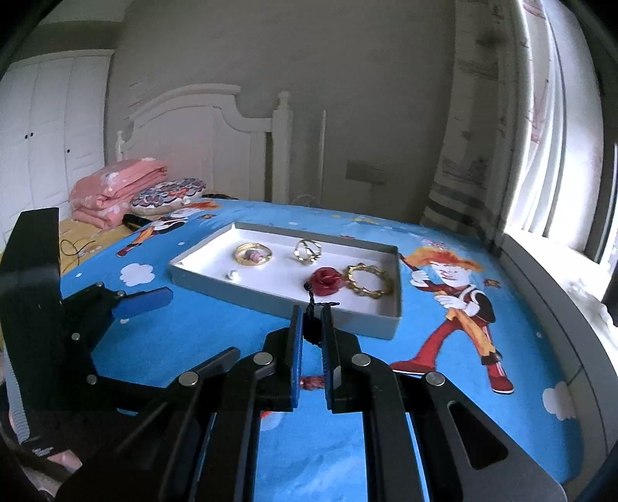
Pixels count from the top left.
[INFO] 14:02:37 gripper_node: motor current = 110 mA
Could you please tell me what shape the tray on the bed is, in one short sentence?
The tray is rectangular.
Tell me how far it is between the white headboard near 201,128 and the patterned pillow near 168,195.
20.4 in
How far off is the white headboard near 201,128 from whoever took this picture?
42.3 in
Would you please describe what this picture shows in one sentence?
A black gripper reaches over a bed with a blue cartoon-print cover, where a shallow tray holds several pieces of jewellery and a dark red item, with a headboard, wardrobe and curtained window around it.
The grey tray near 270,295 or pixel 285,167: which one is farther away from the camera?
pixel 285,167
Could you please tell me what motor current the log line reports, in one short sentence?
The log line reports a motor current of 110 mA.
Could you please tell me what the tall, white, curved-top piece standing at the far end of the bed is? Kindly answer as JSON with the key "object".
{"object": "headboard"}
